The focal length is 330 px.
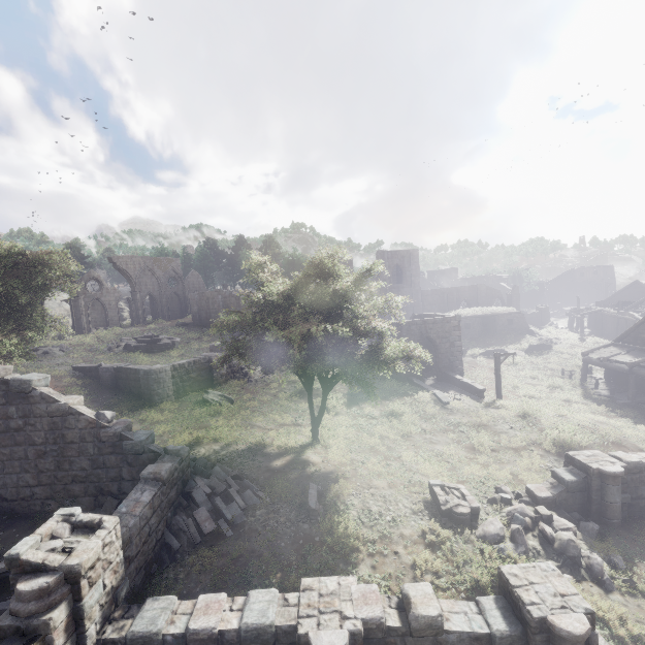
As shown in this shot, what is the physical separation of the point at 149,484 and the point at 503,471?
13752mm

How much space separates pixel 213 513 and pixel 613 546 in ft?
42.8

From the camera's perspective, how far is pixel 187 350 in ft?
114

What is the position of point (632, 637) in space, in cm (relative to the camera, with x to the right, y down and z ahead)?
(735, 747, 783)

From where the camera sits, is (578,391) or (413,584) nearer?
(413,584)

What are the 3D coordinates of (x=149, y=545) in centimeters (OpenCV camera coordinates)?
(-485, 625, 934)

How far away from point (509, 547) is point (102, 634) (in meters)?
10.7

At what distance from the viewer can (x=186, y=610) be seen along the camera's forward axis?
23.5ft

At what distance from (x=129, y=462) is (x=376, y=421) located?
42.1 feet

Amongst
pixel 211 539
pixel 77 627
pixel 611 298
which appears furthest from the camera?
pixel 611 298

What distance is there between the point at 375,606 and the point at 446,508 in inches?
224

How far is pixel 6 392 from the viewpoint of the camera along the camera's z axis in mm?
11262

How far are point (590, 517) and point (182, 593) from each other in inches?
536

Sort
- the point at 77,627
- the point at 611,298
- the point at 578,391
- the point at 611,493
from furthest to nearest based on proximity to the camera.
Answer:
the point at 611,298, the point at 578,391, the point at 611,493, the point at 77,627

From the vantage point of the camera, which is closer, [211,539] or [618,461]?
[211,539]

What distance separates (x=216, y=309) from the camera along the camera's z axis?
1791 inches

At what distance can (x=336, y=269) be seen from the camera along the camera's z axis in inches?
592

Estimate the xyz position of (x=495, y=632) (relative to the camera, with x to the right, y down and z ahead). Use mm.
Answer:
(3524, 6291, 6724)

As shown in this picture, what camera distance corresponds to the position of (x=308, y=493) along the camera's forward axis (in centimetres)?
1264

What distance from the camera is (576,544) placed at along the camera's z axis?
32.2 ft

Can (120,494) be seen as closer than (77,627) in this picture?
No

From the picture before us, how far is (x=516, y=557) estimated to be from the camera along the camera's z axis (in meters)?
9.92

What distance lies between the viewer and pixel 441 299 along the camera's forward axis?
48.3 m
